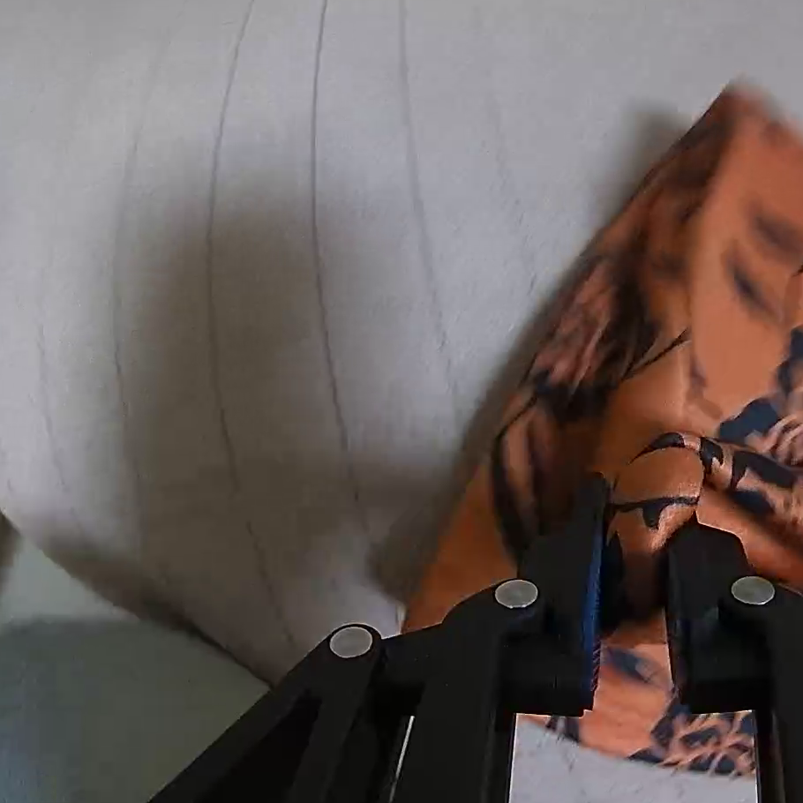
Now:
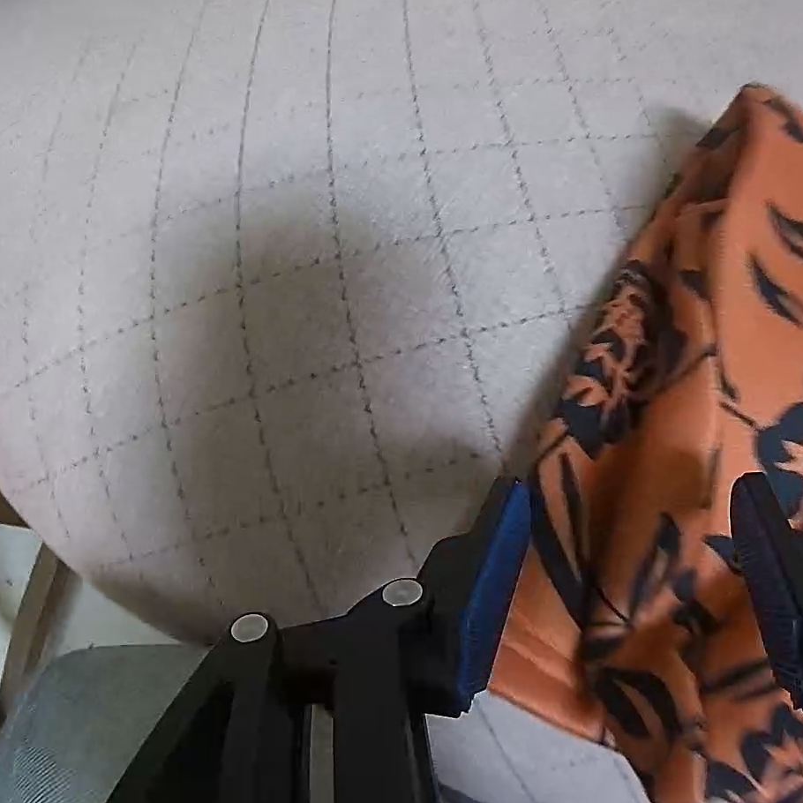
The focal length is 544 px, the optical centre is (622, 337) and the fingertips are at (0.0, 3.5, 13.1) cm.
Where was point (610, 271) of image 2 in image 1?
[582, 256]
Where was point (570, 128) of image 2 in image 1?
[552, 116]
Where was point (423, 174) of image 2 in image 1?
[404, 147]
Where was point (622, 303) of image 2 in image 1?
[594, 282]
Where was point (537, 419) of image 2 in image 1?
[501, 396]
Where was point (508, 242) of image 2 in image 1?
[483, 220]
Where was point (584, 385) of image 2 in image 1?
[552, 362]
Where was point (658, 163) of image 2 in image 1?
[636, 159]
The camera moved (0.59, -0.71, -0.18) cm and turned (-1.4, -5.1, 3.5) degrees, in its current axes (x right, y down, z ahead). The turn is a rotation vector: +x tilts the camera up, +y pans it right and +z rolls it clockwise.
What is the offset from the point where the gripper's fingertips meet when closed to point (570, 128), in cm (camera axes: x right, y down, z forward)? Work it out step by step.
Match in image 1: (552, 116)
Lens distortion: small
Corrected for the turn = (552, 116) rotated by (1.4, 5.1, -3.5) degrees = (587, 106)
Disparity in y = 106 - 128 = -22 px
Pixels from centre = 106 - 337 = -231 px
Depth = (focal length × move down - pixels from centre × move ahead) / disparity = (544 × (-0.71) - (-231) × (-0.18)) / (-22) = (-386.24 - 41.58) / (-22) = -427.82 / (-22) = 19.4 cm
Right of the camera ≈ -2.0 cm
Down from the camera ≈ -7.9 cm
From the fingertips = (right, down, depth) - fingertips = (-2.0, -7.9, 19.4) - (0.0, 3.5, 13.1) = (-2.0, -11.4, 6.3) cm
Is that point where the fingertips would close? no
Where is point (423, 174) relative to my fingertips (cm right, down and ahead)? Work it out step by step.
Match in image 1: (404, 147)
Lens distortion: too large to triangulate
Estimated depth ≈ 17.0 cm
Right of the camera ≈ -6.8 cm
Down from the camera ≈ -5.5 cm
From the fingertips = (right, down, depth) - fingertips = (-6.8, -5.5, 17.0) - (0.0, 3.5, 13.1) = (-6.8, -9.0, 3.9) cm
Is that point where the fingertips would close? no
